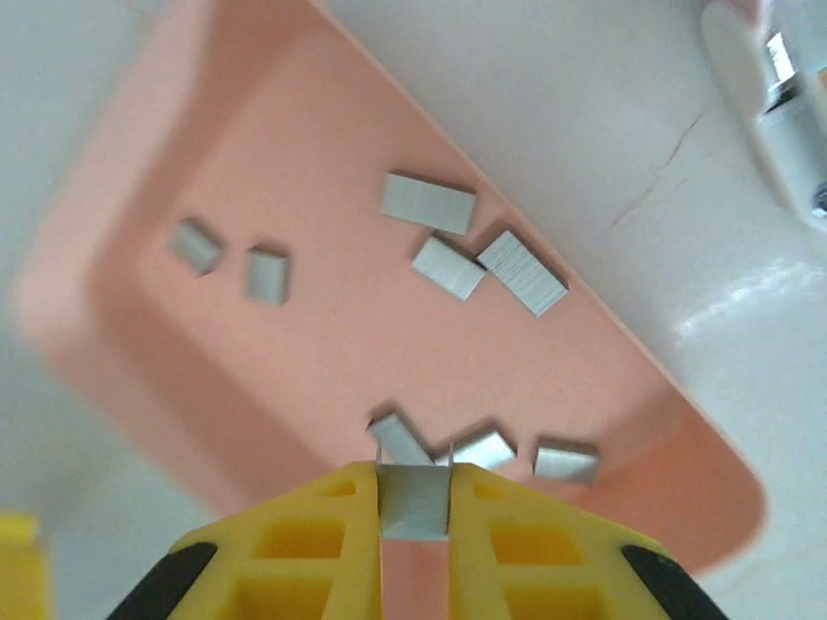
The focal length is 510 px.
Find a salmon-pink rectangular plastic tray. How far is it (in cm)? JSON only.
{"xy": [253, 123], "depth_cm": 15.2}
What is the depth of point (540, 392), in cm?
16.6
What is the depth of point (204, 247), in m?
0.168
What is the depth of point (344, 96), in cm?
14.3
